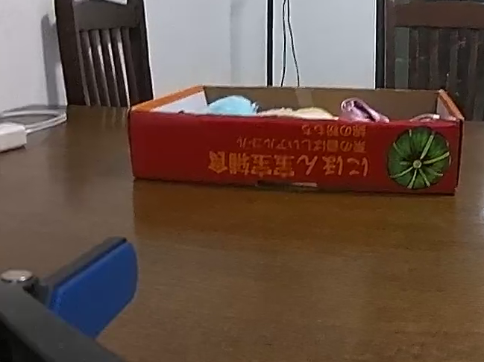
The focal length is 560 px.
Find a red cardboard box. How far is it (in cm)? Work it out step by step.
Pixel: (406, 155)
Endpoints: (129, 134), (461, 143)
Size in pixels = √((461 − 129)² + (143 − 134)²) = 332 px
True size ≈ 31.7 cm
Depth = focal length × true size / size in pixels = 560 × 31.7 / 332 = 53.5 cm
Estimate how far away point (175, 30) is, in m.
1.732
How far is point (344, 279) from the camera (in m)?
0.332
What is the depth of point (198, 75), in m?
1.929
